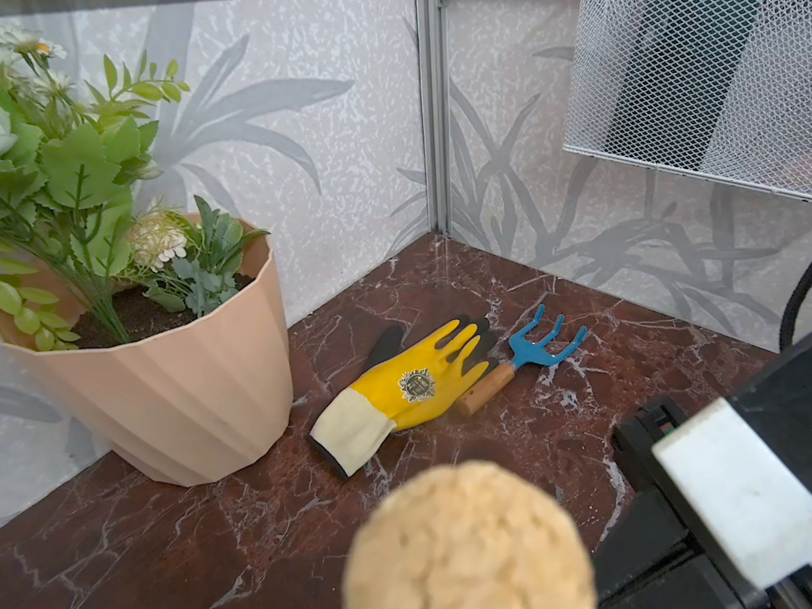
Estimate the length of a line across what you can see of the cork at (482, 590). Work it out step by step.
True size ~ 3.9 cm
Edge pixels: (342, 590), (595, 590)
Size in the image = 595 - 342 = 253 px
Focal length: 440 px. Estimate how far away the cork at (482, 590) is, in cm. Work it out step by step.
Distance from the camera = focal length * true size / size in the image = 440 * 3.9 / 253 = 6.8 cm
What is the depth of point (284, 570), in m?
0.37
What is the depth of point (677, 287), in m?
0.68
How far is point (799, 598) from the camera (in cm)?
14.3
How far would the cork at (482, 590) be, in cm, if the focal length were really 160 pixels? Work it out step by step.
Distance from the camera = focal length * true size / size in the image = 160 * 3.9 / 253 = 2.5 cm
